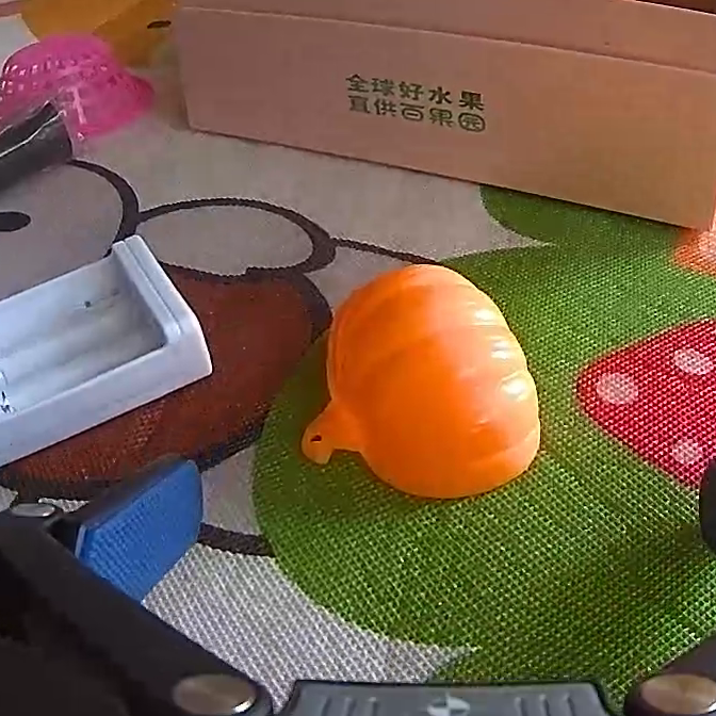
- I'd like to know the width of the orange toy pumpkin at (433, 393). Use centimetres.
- 4.4 centimetres
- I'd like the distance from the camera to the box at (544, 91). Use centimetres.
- 22.8 centimetres
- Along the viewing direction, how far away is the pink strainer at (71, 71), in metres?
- 0.301 metres
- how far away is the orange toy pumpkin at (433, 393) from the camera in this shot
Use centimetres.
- 15.0 centimetres
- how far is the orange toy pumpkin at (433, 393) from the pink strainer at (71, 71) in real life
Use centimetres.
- 24.2 centimetres
